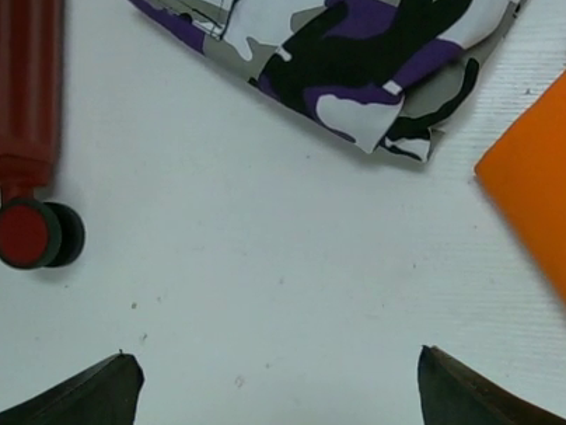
[request] From the middle of the image, which direction, left or right, should a sideways sweep go so that it reaches the border having never met the wheel at column 34, row 234?
[reply] right
[request] If you push the wheel at column 34, row 234 toward the centre of the photo, on which side of it are you, left or right?
[reply] left
